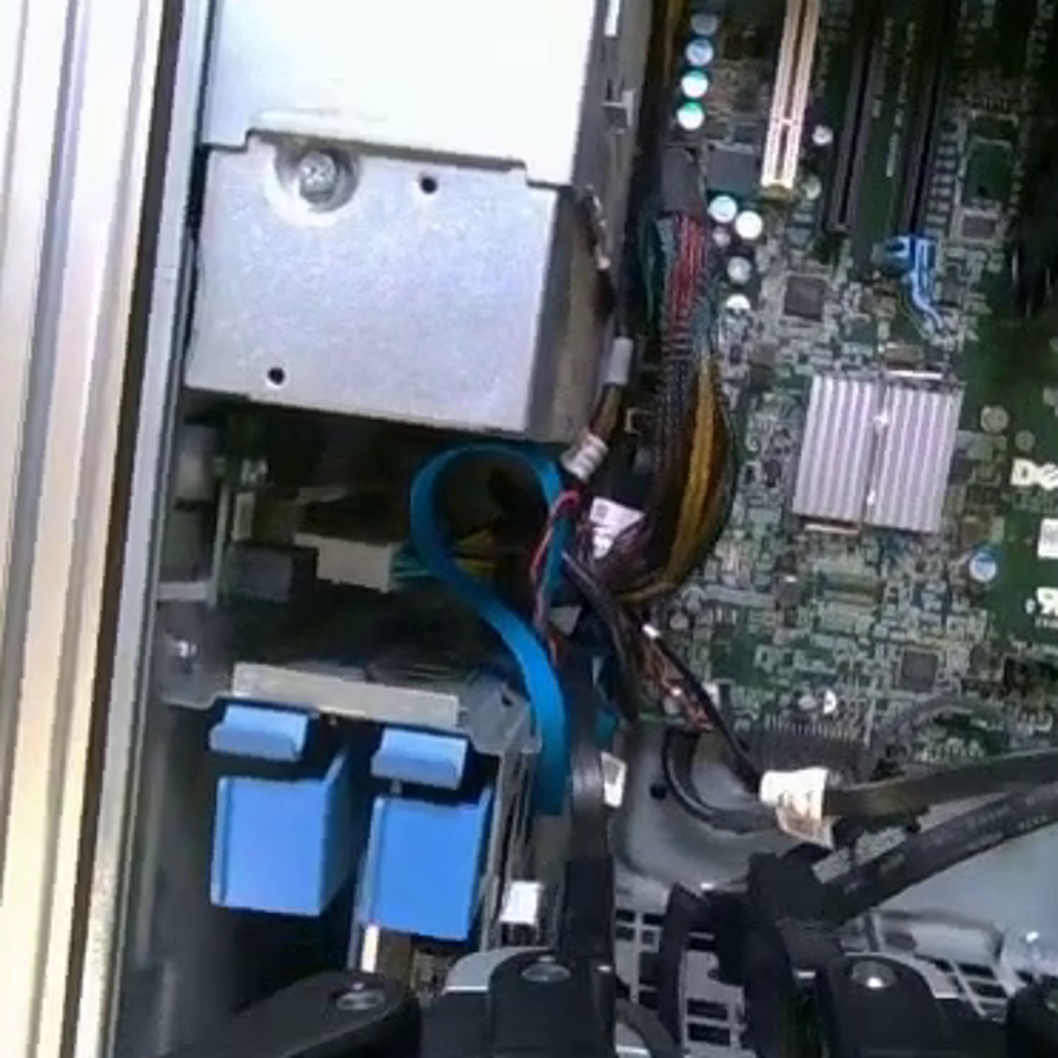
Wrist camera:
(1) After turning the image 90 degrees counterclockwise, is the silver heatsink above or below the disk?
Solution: above
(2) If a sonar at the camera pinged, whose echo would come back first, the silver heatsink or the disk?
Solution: the disk
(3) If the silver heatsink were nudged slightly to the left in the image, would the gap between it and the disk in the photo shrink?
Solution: yes
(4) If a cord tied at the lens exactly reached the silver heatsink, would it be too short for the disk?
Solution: no
